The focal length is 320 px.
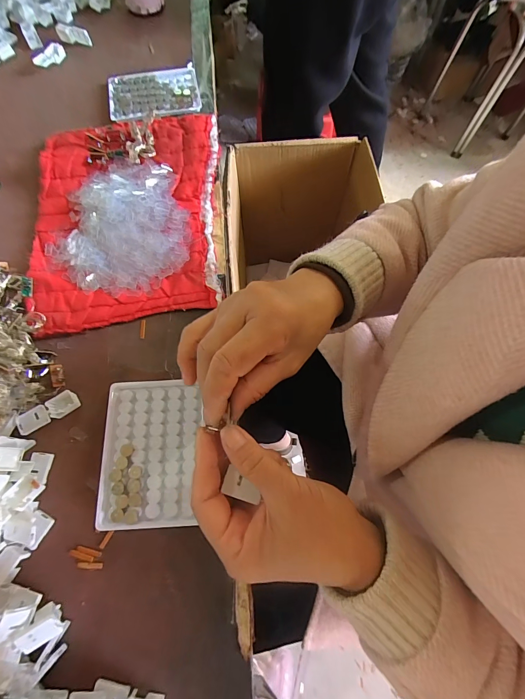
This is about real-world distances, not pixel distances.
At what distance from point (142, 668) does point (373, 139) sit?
1335mm

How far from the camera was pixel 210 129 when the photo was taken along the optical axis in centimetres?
44.7

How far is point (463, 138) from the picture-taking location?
136.6 cm

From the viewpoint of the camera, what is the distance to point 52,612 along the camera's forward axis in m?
0.256

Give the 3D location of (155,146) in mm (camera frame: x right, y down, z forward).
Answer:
(-146, -277, 438)

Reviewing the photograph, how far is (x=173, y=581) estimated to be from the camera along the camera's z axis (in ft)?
0.907

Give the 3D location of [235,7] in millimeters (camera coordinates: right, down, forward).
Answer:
(-91, -1152, 1080)

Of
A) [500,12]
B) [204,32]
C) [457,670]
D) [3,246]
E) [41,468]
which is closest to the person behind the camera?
[457,670]

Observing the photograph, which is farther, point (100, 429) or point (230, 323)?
point (100, 429)

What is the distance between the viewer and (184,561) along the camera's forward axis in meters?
0.282

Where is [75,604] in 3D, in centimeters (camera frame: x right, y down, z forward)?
(-15.6, 21.3, 26.8)

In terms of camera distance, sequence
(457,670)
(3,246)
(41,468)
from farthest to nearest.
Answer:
(3,246) → (41,468) → (457,670)

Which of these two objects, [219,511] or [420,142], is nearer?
[219,511]

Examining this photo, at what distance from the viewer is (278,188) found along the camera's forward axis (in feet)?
2.795

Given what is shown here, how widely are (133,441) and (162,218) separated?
0.263m

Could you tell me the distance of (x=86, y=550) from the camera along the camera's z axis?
0.922 ft

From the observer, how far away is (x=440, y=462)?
0.716 feet

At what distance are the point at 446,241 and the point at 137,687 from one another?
40.4cm

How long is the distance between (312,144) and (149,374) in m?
0.700

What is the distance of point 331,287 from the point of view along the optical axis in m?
0.252

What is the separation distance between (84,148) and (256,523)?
0.506 meters

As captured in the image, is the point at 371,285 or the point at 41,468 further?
the point at 41,468

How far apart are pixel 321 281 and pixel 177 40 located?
2.007ft
